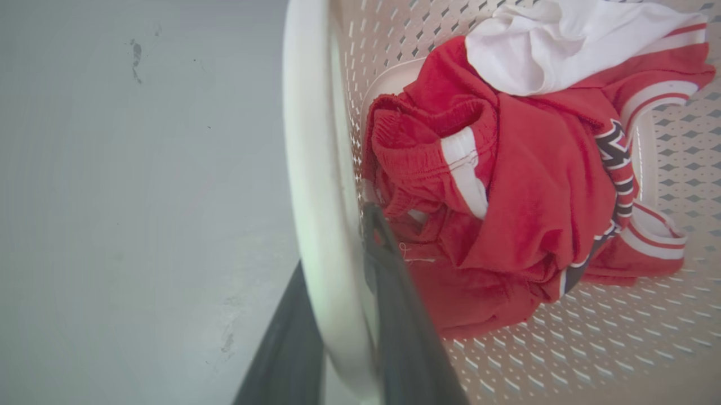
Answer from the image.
Query: Compared with the point at [497, 292], is the point at [565, 216] closer to the camera? (Y/N)
Result: Y.
Query: Distance from the point at [565, 216] to the point at [617, 97]?
Result: 0.128 metres.
Query: Give me the range from the camera to the point at [499, 229].
Result: 0.171 metres.
Query: Check: the point at [617, 97] nearer than 0.4 metres to camera? (Y/N)
Result: Y.
Query: is the point at [488, 274] closer than 0.08 metres to the camera
(Y/N)
Result: N.
